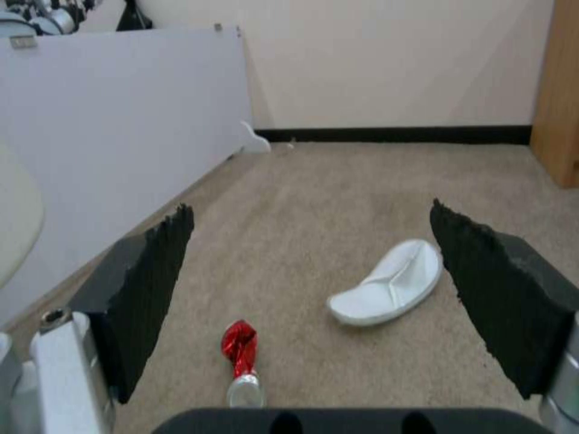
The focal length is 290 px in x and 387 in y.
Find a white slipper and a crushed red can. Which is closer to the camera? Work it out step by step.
White slipper: pixel (404, 276), depth: about 54.9 cm
Crushed red can: pixel (246, 393), depth: about 39.5 cm
Comparison: 39.5 < 54.9
Closer: crushed red can
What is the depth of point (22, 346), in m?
0.592
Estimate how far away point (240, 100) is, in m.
1.328
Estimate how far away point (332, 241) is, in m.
0.726
